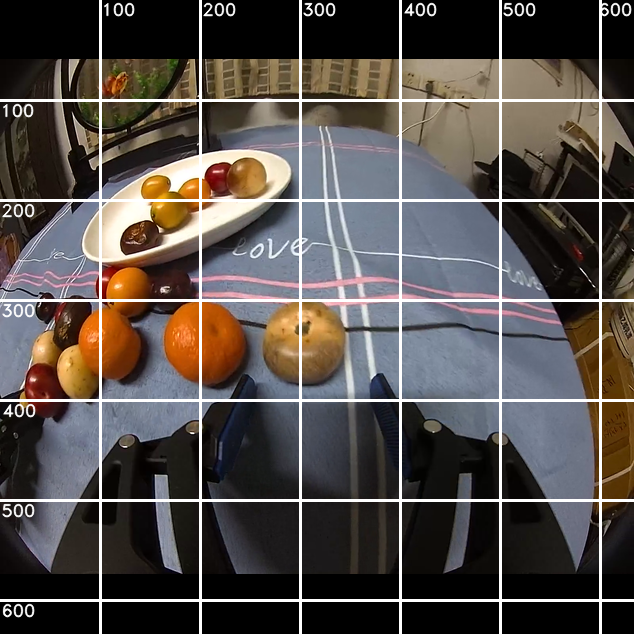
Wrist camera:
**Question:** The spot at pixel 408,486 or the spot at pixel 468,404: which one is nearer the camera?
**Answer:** the spot at pixel 408,486

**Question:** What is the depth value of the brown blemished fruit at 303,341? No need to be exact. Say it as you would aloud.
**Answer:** five inches

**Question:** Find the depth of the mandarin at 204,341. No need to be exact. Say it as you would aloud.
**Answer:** four inches

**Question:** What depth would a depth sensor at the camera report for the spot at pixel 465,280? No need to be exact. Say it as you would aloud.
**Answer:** six inches

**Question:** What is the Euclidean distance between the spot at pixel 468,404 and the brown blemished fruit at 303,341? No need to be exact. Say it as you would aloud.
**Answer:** four inches

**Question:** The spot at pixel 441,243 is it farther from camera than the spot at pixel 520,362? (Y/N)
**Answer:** Y

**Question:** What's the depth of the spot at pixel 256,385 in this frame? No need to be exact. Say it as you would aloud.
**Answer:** five inches

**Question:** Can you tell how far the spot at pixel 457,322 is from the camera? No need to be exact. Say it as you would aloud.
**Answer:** five inches

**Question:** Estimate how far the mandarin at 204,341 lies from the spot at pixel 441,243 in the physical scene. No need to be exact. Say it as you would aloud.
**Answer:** eight inches

